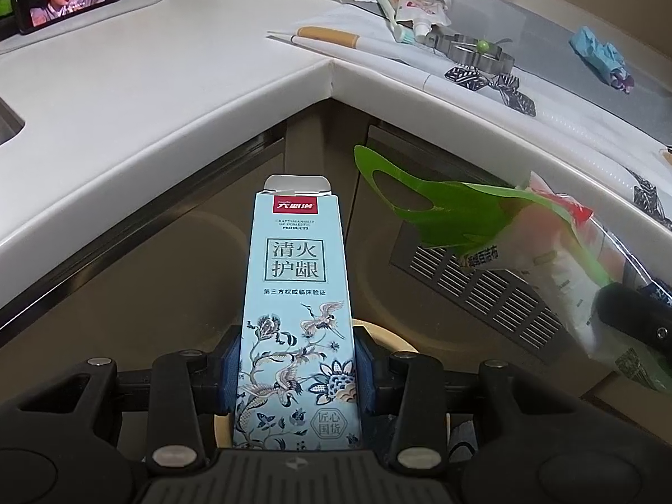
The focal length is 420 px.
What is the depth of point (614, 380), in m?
0.347
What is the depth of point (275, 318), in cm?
13.1
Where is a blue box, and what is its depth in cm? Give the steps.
Position in the image: (294, 298)
Edges: (242, 318), (349, 308)
Size in the image = √((349 - 242)² + (318 - 308)²) = 107 px
Real size ≈ 3.4 cm
Depth = focal length × real size / size in the image = 420 × 3.4 / 107 = 13.3 cm
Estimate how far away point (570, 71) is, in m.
0.423
